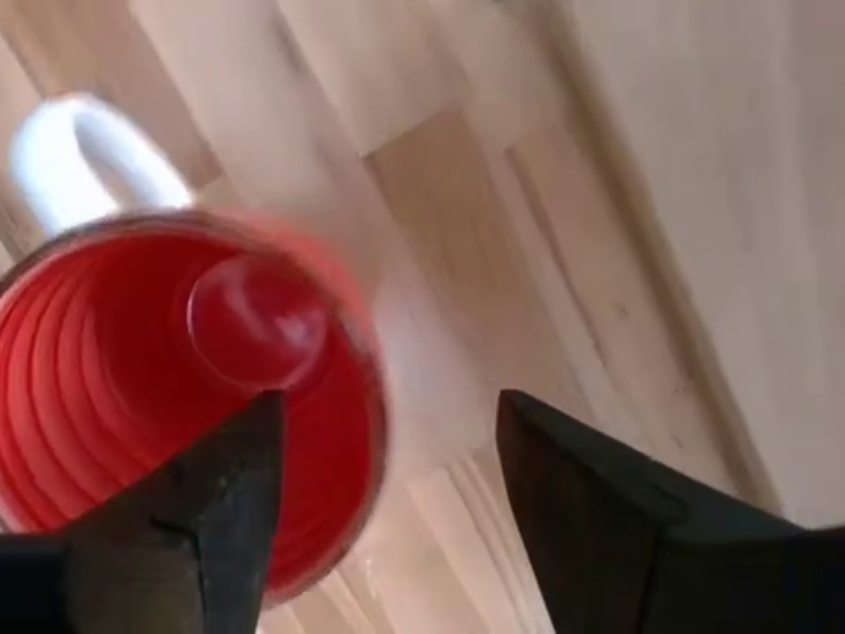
**Question:** Relative to the red mug @ (180, 309), does the gripper go toward or away from it when sliding slightly left in the camera's view?
A) away from B) toward
**Answer:** B) toward

**Question:** If an editor dragged the two together until they overlapped, respecting occlusion by depth, which of the white handle @ (58, 161) or the red mug @ (180, 309) would get covered?
A) the red mug B) the white handle
**Answer:** A) the red mug

**Question:** With y measured upward from the image's bottom edge, which of the red mug @ (180, 309) or the white handle @ (58, 161) comes first when sorting by y ascending?
A) the white handle B) the red mug
**Answer:** B) the red mug

**Question:** If this photo were rotated 180 degrees, which would then sit nearer the bottom edge, the red mug @ (180, 309) or the white handle @ (58, 161)?
A) the white handle B) the red mug
**Answer:** A) the white handle

**Question:** Which half of the photo could be discarded by mistake without losing the red mug @ (180, 309), left or right?
A) left B) right
**Answer:** B) right

**Question:** Assuming identical actual sizes, which would cover more pixels: the red mug @ (180, 309) or the white handle @ (58, 161)?
A) the red mug B) the white handle
**Answer:** B) the white handle

